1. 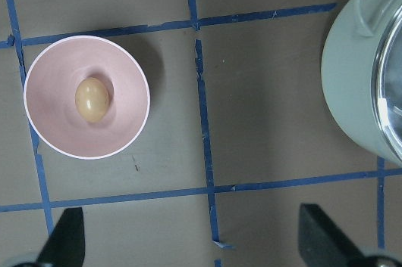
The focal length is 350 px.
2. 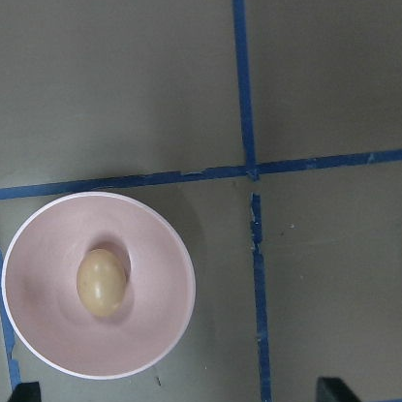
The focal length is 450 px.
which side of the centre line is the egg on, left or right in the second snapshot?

Left

